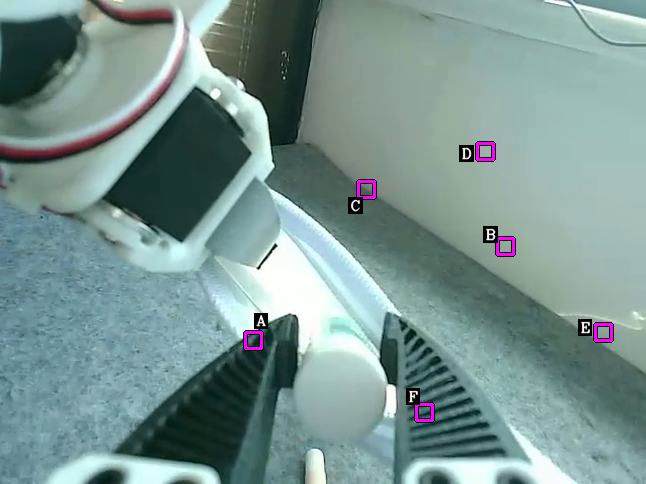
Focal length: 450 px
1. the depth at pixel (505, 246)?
Pixel (505, 246) is at a depth of 20.0 inches.
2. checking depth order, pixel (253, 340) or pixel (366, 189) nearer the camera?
Of pixel (366, 189) and pixel (253, 340), the one nearer the lens is pixel (253, 340).
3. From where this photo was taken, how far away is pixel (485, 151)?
Pixel (485, 151) appears at a camera distance of 19.9 inches.
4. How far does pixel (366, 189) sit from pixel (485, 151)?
The straight-line distance between pixel (485, 151) and pixel (366, 189) is 7.8 inches.
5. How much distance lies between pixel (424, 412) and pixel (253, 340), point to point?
A string stretched from pixel (424, 412) to pixel (253, 340) would measure 1.8 inches.
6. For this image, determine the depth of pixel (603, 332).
Looking through the camera, pixel (603, 332) is about 17.4 inches away.
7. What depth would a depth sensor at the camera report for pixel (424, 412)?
Seen from the camera, pixel (424, 412) lies at a depth of 3.6 inches.
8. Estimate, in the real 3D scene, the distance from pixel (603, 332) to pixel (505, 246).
The straight-line distance between pixel (603, 332) and pixel (505, 246) is 5.0 inches.
